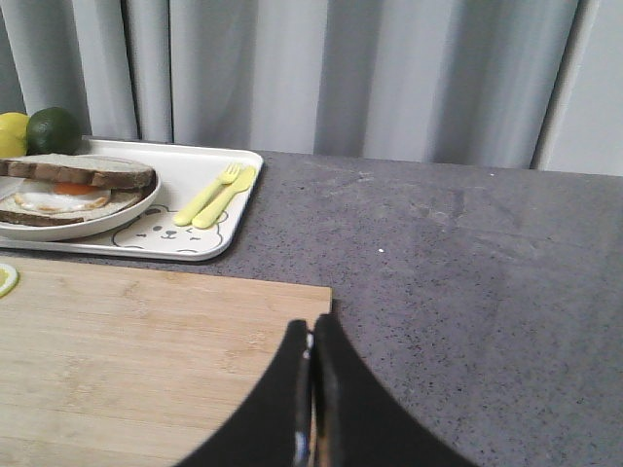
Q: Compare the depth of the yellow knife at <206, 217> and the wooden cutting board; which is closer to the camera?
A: the wooden cutting board
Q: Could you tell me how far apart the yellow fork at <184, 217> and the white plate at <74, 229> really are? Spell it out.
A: eleven centimetres
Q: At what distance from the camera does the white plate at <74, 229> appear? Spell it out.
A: forty-seven centimetres
